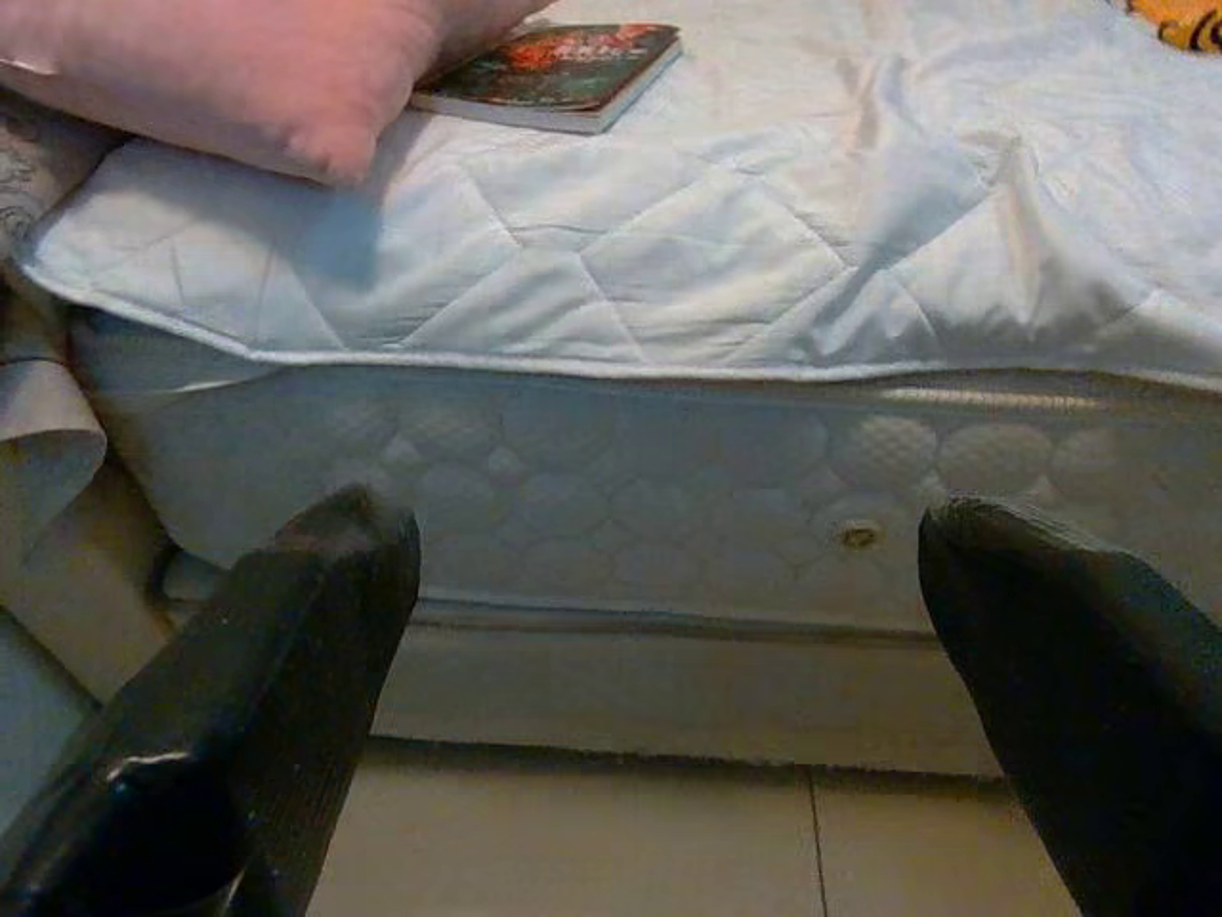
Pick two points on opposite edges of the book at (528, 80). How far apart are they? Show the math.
Physical size ≈ 17.7 cm
Edges: (424, 84), (655, 77)
Size in pixels = sqrt((655 - 424)^2 + (84 - 77)^2) = 231 px
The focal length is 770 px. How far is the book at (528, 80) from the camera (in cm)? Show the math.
Depth = focal length * physical size / size in pixels = 770 * 17.7 / 231 = 59.0 cm
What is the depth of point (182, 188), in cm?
48.0
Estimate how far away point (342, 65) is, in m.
0.443
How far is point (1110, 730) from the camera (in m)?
0.068
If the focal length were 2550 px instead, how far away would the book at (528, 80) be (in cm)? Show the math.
Depth = focal length * physical size / size in pixels = 2550 * 17.7 / 231 = 195.4 cm
